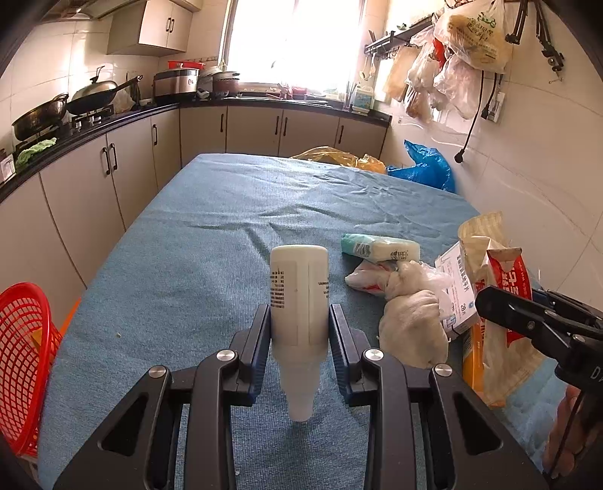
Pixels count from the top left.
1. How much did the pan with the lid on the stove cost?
Can't tell from the photo
2. Compute the norm of the vector from the green-white packet near column 381, row 247 to the blue tablecloth near column 211, row 241. Give it in centimeters. Return JSON.
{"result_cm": 16.7}
3. How far away does the crumpled white bag near column 411, row 328 sit from the point where this was shot in centimeters? Return JSON.
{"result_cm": 13.7}
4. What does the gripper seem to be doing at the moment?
Gripping a white bottle
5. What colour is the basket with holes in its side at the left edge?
The basket is red.
6. How far is the blue tablecloth near column 211, row 241 from me, looking through this camera in centimeters? Return JSON.
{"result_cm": 23.1}
7. How far is the white plastic bottle near column 298, row 287 from where the picture was taken in centimeters? Return JSON.
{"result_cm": 10.8}
